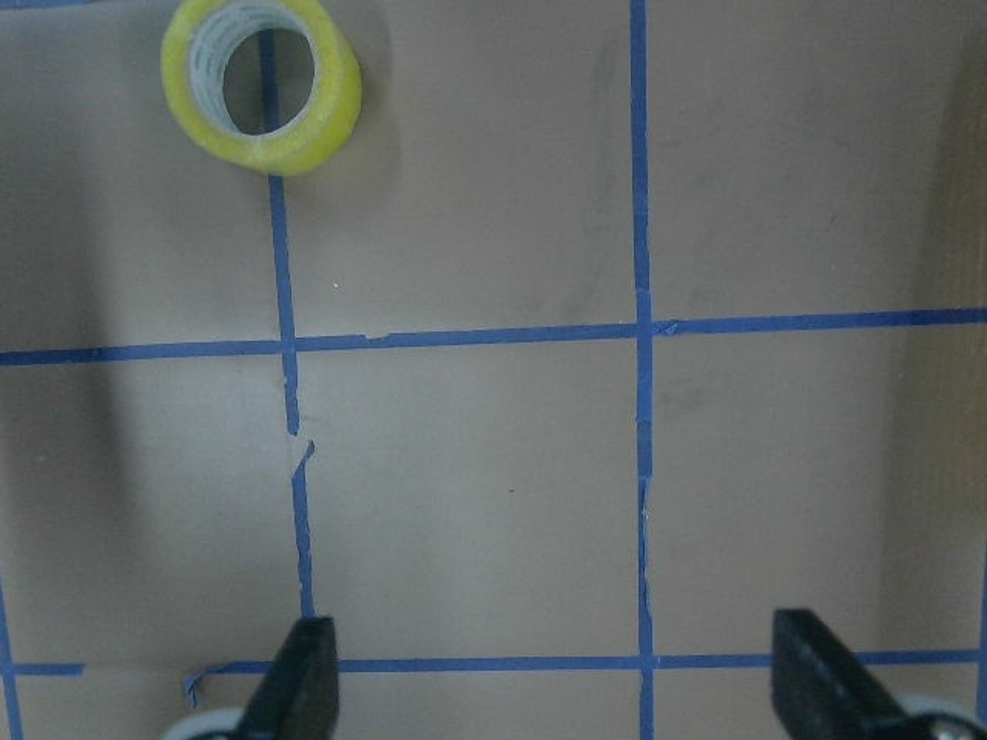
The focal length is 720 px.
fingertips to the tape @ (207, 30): Left: 19 cm, up: 24 cm, forward: 29 cm.
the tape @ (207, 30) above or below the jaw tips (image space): Above.
